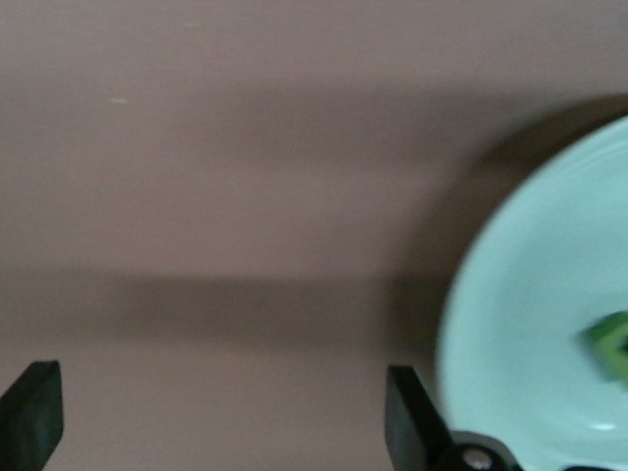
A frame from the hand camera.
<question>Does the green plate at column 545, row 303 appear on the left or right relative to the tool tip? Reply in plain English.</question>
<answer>With respect to the fingers, the green plate at column 545, row 303 is located on the right.</answer>
